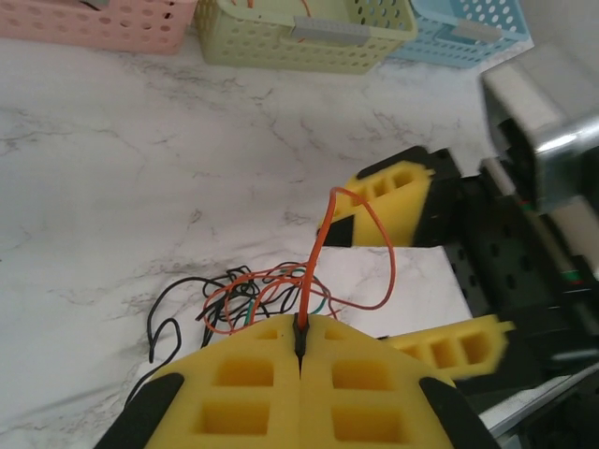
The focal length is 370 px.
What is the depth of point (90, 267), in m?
0.265
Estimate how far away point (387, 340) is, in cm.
14.3
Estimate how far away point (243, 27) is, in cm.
29.9
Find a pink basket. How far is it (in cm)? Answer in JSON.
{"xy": [129, 25], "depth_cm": 28.1}
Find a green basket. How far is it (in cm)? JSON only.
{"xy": [346, 35], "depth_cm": 32.4}
